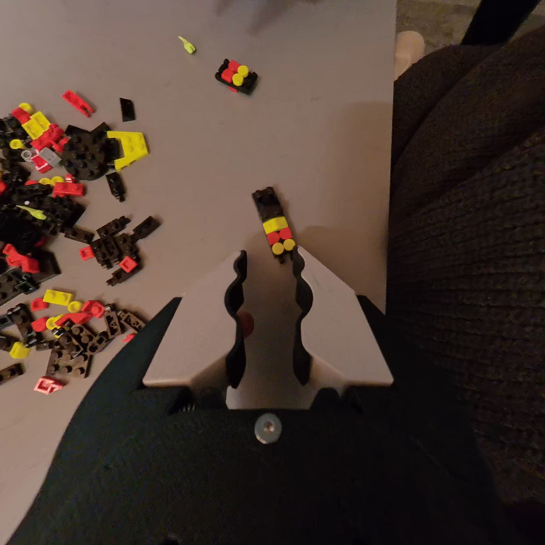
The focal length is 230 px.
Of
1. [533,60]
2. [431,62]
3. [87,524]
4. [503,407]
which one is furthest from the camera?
[431,62]

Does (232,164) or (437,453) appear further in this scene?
(232,164)

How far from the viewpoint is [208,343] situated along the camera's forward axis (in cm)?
7.4

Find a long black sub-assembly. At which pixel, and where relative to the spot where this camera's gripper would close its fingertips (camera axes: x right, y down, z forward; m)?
(274, 224), offset (0.001, -0.018, 0.002)

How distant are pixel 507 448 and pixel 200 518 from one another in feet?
0.384

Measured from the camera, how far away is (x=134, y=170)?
0.168 metres

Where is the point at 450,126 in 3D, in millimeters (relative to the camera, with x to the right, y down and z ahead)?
(110, -90, 141)

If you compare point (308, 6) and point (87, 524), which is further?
point (308, 6)

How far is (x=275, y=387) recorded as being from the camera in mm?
150

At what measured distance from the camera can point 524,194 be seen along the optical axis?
8.8cm

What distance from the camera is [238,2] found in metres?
0.191

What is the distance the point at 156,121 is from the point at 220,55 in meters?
0.077

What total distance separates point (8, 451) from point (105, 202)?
0.542 ft

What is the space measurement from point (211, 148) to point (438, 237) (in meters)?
0.161

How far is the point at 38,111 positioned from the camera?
0.166m

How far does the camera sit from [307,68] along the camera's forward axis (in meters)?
0.185

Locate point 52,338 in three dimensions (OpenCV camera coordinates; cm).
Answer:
(-14.2, 4.3, 14.8)

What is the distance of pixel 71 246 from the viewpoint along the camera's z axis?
158 mm
